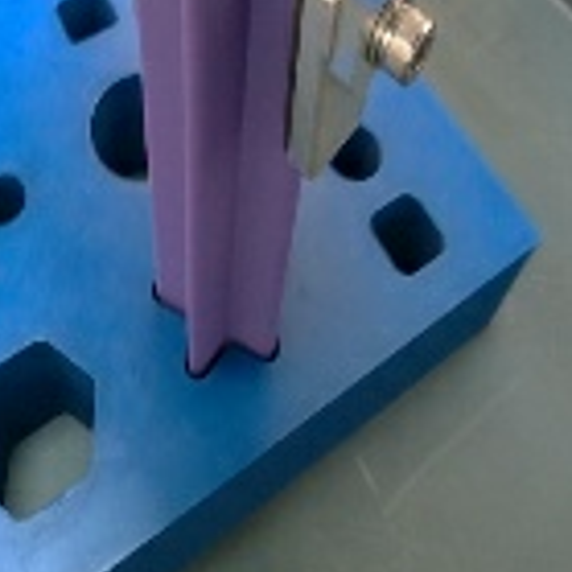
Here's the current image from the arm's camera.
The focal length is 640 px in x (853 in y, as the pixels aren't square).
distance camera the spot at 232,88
13.5 centimeters
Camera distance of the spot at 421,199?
25.2 centimeters
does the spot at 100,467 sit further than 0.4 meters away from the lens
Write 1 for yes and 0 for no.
0
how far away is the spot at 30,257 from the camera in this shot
22.1 centimeters
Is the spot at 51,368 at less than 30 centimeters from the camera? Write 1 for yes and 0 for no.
1
